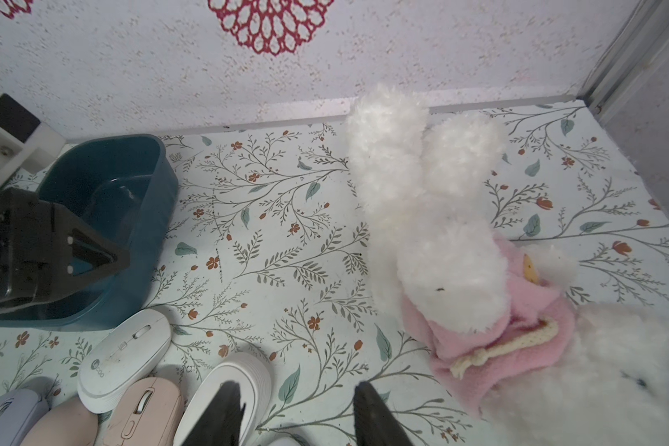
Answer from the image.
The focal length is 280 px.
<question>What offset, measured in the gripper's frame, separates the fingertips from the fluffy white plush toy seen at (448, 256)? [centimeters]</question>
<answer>Right: 7.2 centimeters; up: 2.3 centimeters; forward: 5.5 centimeters.</answer>
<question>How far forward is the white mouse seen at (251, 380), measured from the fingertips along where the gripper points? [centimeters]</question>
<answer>Approximately 10.3 centimeters.</answer>
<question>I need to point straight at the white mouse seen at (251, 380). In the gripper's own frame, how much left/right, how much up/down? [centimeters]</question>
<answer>Left: 4.1 centimeters; down: 12.2 centimeters.</answer>
